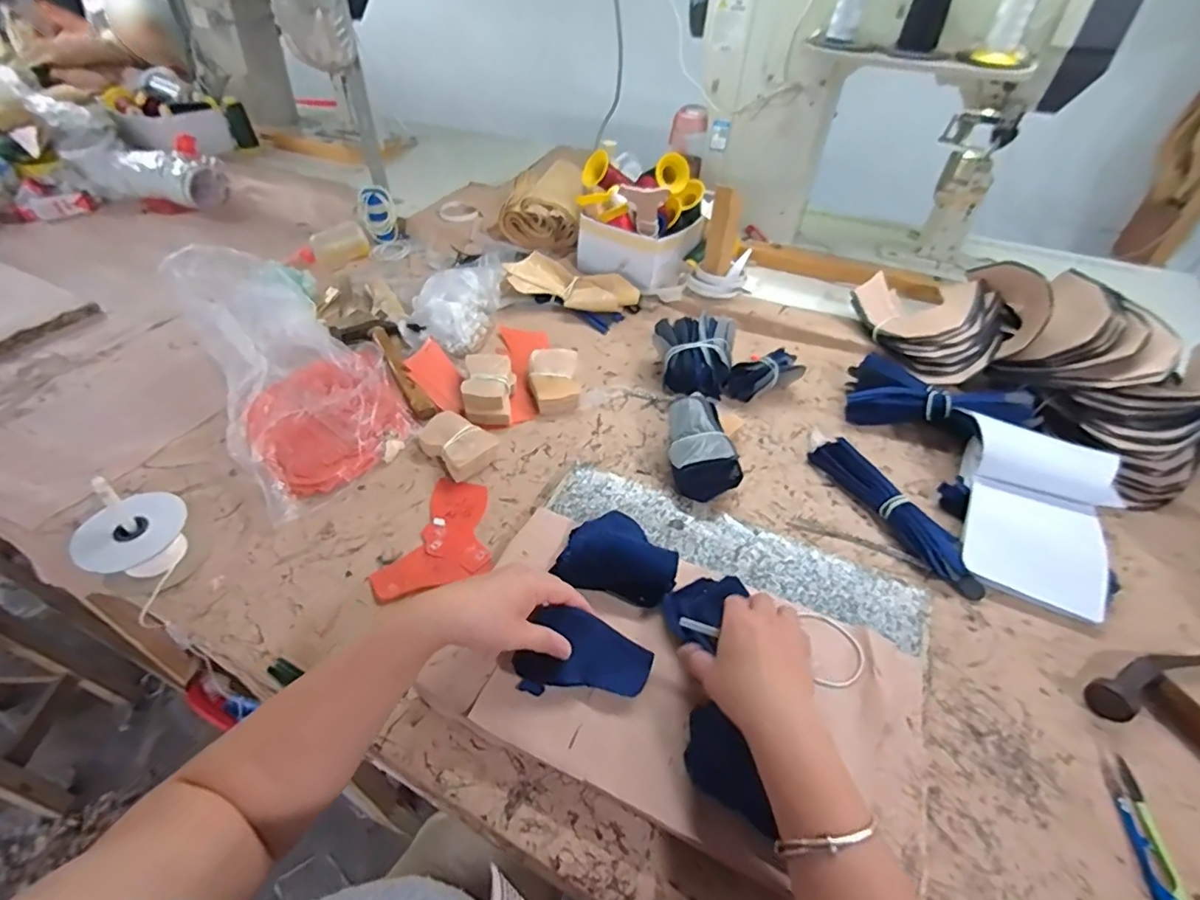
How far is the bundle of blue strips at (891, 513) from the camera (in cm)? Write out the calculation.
Edge pixels: (816, 445), (984, 595)
True size: about 25.2 cm
Size in pixels = sqrt((984 - 816)^2 + (595 - 445)^2) = 225 px
Focal length: about 540 px
Depth = focal length * true size / size in pixels = 540 * 25.2 / 225 = 60.5 cm
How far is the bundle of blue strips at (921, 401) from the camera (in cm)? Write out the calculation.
Edge pixels: (846, 395), (1041, 419)
True size: about 25.4 cm
Size in pixels = sqrt((1041 - 846)^2 + (419 - 395)^2) = 196 px
Depth = focal length * true size / size in pixels = 540 * 25.4 / 196 = 70.0 cm
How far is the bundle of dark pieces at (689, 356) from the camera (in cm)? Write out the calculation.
Edge pixels: (705, 313), (705, 396)
True size: about 11.6 cm
Size in pixels = 396 - 313 = 83 px
Depth = focal length * true size / size in pixels = 540 * 11.6 / 83 = 75.5 cm
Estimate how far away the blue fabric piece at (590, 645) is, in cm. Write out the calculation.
Edge pixels: (512, 655), (653, 658)
True size: about 12.0 cm
Size in pixels = sqrt((653 - 512)^2 + (658 - 655)^2) = 141 px
Depth = focal length * true size / size in pixels = 540 * 12.0 / 141 = 46.0 cm
